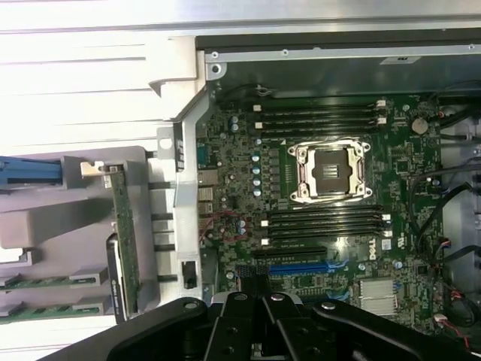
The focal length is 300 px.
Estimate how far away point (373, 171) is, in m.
0.37
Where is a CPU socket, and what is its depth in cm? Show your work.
Location: (329, 165)
Opposite edges: (297, 172), (364, 169)
Apparent size = √((364 - 297)² + (172 - 169)²) = 67 px
Physical size ≈ 8.3 cm
Depth = focal length × physical size / apparent size = 300 × 8.3 / 67 = 37.2 cm
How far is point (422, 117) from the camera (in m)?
0.37
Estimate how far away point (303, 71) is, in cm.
25.1
